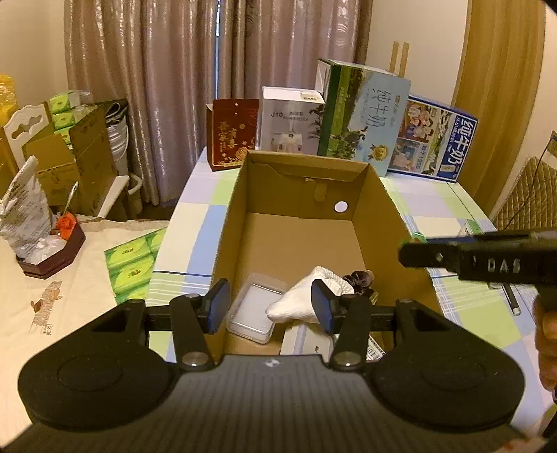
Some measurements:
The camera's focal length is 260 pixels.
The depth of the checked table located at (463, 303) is 14 in.
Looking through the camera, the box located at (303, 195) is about 18 in away.
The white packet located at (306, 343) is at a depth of 10 in.
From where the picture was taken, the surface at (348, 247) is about 17 in away.
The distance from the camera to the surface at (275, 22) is 43 in.
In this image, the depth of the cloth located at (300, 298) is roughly 10 in.
